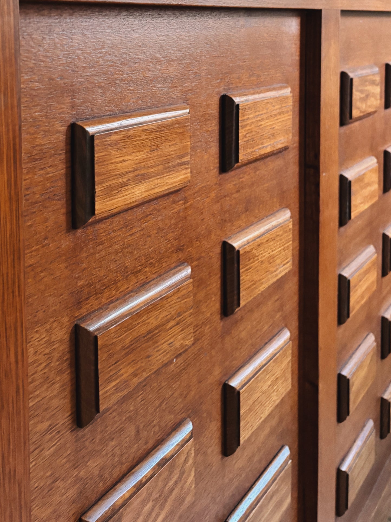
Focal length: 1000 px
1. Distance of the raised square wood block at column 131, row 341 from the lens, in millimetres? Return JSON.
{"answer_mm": 790}
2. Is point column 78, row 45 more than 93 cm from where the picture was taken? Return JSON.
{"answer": false}
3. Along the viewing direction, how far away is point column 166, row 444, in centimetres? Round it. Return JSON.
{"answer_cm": 86}
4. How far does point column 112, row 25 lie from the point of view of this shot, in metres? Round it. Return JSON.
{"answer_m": 0.74}
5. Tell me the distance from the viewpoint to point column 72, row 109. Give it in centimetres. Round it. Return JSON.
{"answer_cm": 71}
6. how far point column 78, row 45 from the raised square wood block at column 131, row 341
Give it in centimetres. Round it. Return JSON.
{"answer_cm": 23}
